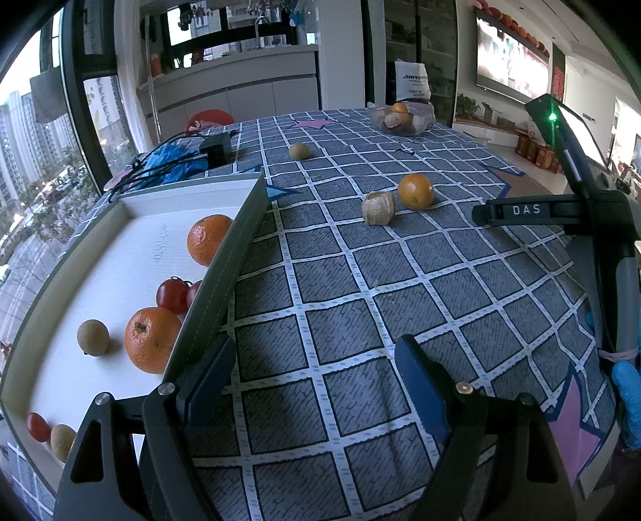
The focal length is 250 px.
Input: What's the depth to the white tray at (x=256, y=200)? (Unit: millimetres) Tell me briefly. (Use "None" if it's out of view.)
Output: About 192 mm.
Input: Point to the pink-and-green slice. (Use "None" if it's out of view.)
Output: None
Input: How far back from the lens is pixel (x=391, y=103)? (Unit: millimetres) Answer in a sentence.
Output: I'd say 1377 mm.
